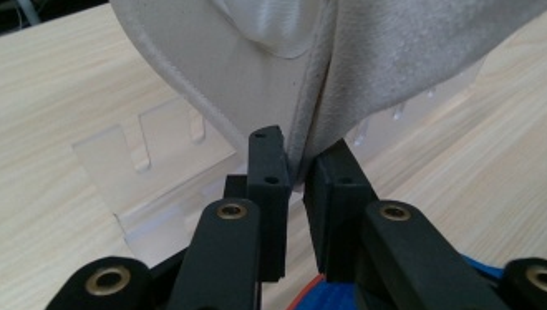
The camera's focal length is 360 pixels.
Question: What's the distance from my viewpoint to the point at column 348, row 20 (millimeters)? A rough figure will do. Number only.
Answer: 77

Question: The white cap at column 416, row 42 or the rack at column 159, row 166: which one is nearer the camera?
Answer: white cap

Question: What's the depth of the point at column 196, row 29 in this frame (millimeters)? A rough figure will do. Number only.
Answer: 168

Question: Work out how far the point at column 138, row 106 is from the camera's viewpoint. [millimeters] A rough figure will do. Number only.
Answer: 296

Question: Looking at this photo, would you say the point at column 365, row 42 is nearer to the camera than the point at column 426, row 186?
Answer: yes

